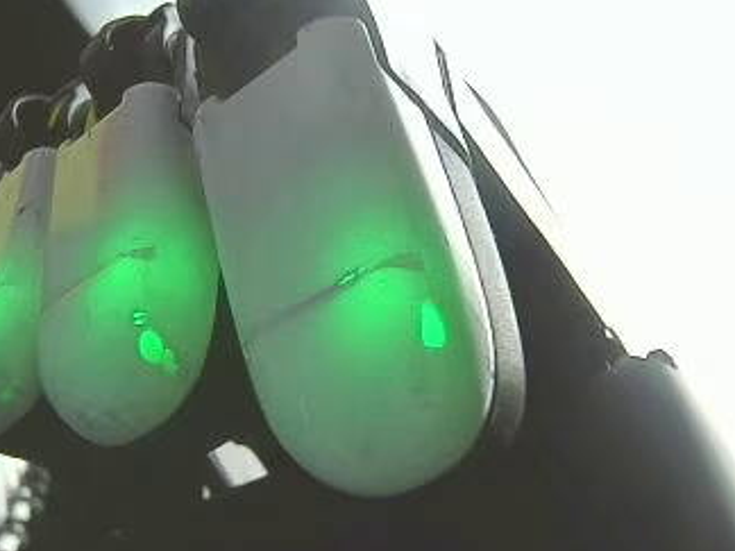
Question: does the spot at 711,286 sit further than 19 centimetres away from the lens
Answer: Yes.

